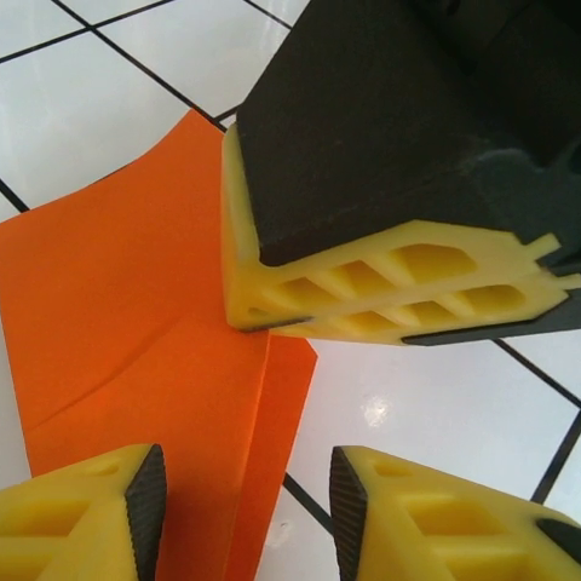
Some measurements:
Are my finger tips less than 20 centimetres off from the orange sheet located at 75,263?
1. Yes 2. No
1
